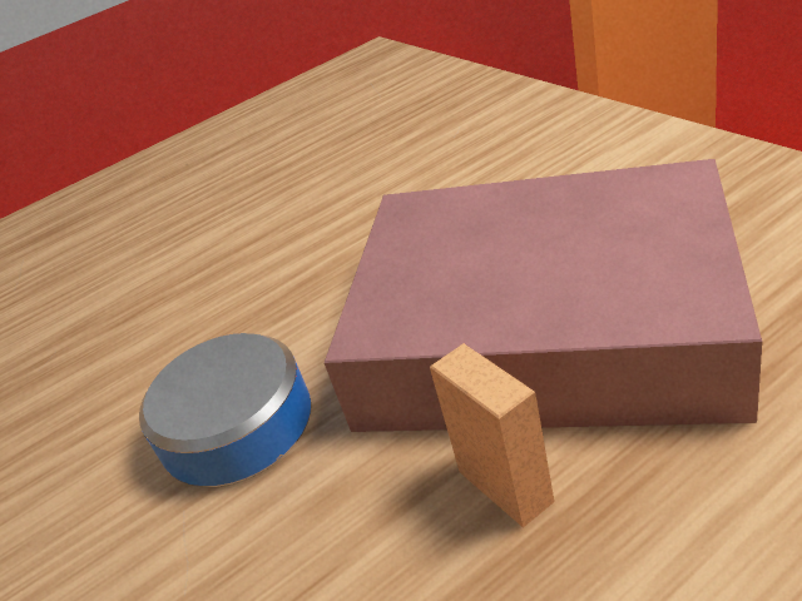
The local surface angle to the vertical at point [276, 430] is 0 deg.
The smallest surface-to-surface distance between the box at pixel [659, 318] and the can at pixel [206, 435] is 1 inch.
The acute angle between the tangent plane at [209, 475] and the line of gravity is 0 deg.
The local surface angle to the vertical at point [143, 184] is 90 deg.
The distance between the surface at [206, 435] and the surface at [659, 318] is 9 inches.
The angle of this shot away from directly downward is 53 deg.
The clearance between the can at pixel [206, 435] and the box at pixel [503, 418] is 3 inches.
